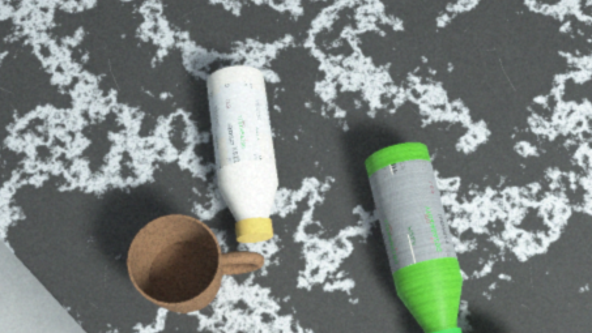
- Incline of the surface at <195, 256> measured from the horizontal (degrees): 0
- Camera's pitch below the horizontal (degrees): 69
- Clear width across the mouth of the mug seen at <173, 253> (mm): 68
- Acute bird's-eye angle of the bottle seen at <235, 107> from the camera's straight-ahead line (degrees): 8
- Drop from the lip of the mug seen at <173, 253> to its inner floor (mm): 56
